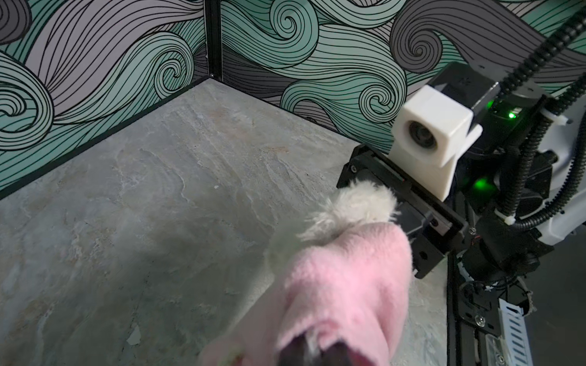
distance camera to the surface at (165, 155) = 21.7 inches
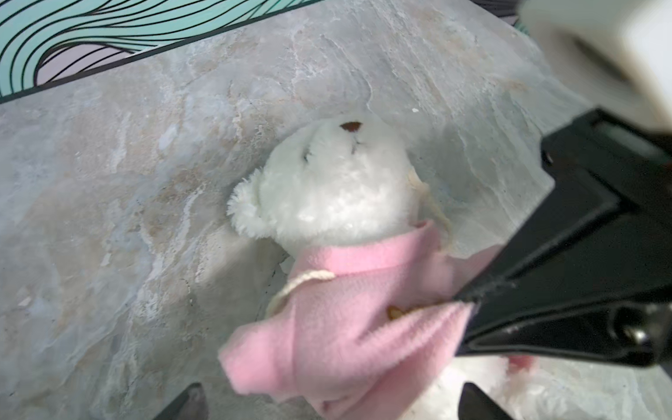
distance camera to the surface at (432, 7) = 20.9 inches
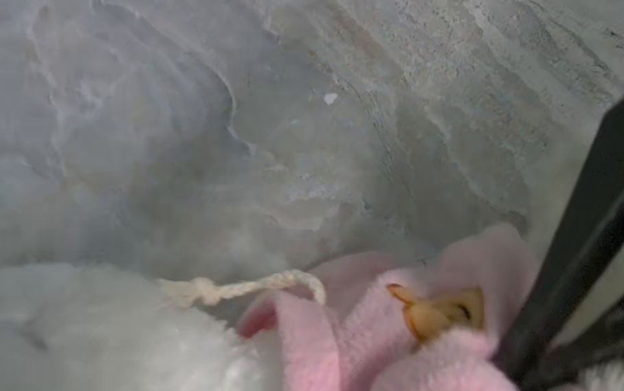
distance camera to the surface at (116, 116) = 12.2 inches
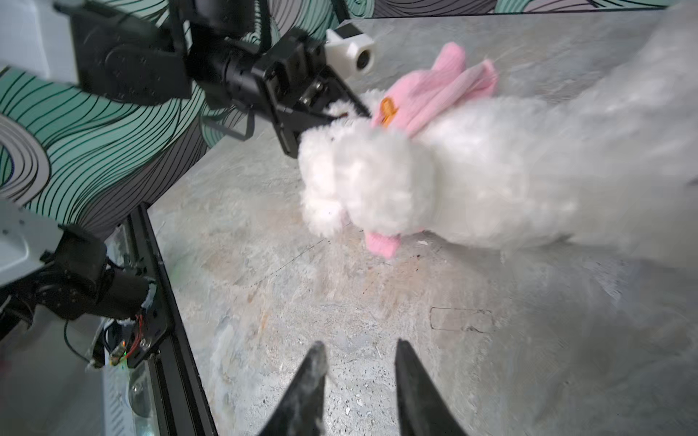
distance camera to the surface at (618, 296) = 7.7 inches
